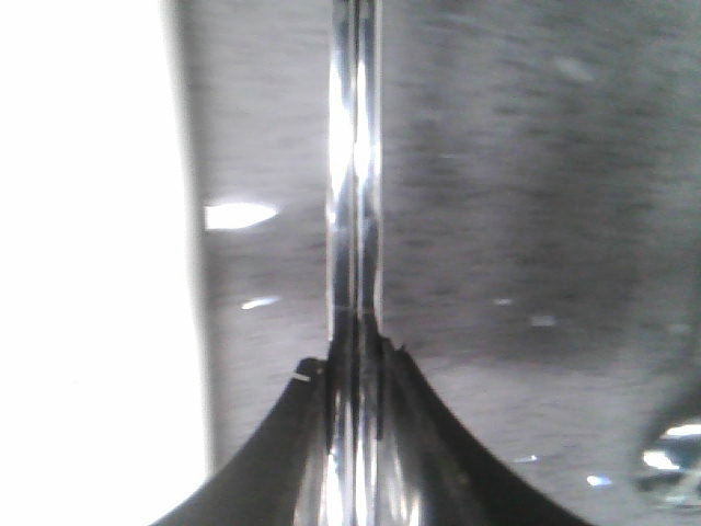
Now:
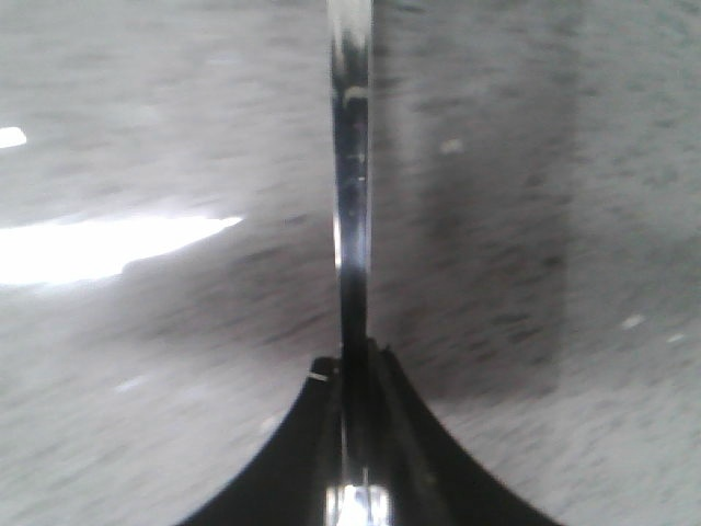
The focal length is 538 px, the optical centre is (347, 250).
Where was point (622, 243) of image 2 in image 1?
out of view
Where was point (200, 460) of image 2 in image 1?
[511, 386]
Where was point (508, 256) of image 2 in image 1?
out of view
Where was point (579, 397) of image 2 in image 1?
out of view
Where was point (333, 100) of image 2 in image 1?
moved
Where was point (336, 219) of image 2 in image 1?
moved
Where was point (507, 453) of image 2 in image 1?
out of view
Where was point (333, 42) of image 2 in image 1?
out of view
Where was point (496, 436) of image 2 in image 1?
out of view
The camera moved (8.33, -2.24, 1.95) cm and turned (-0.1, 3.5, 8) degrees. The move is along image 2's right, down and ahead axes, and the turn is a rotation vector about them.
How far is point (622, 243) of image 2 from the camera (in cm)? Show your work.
Same point in image 1: out of view, so can't triangulate
Depth by eye ~ 13.6 cm
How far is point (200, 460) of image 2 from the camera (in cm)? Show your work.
Same point in image 1: (511, 386)
Lens distortion: small
With the camera's turn undone = (511, 386) rotated by (0.1, -3.5, -8) degrees = (493, 361)
Disparity in x = 493 - 200 = 293 px
Pixels from centre = 493 - 347 = 146 px
Depth = (focal length * move right - pixels from centre * move ahead) / disparity = (538 * 8.33 - 146 * 1.95) / 293 = (4481.54 - 284.7) / 293 = 4196.84 / 293 = 14.3 cm
